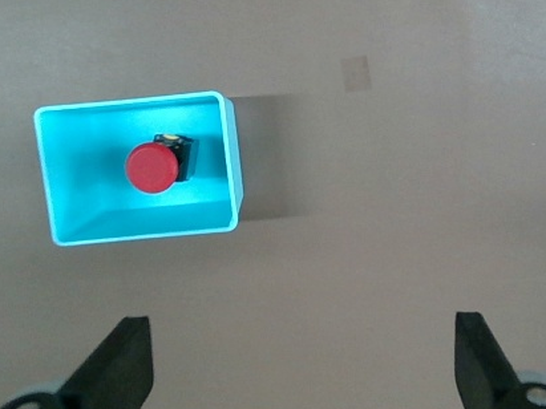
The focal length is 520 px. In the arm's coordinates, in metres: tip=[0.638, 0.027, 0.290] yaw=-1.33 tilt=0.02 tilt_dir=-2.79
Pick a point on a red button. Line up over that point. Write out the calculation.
Red button: pixel (153, 165)
Going straight down, the gripper lands at: (327, 165)
Gap right in the image ~ -0.126 m
Gap up in the image ~ 0.016 m
Image right, in the arm's axes = (cos(yaw), sin(yaw)) = (cos(-1.33), sin(-1.33)) = (0.238, -0.971)
Image up, in the arm's axes = (-sin(yaw), cos(yaw)) = (0.971, 0.238)
Move = gap right * image right + gap up * image up = -0.126 * (0.238, -0.971) + 0.016 * (0.971, 0.238) = (-0.014, 0.126) m
Target = tip + move = (0.638, 0.027) + (-0.014, 0.126) = (0.624, 0.153) m
Length of the move = sqrt((-0.014)**2 + 0.126**2) = 0.127 m
Lined up already (within 0.02 m)? 0.127 >= 0.02, so no
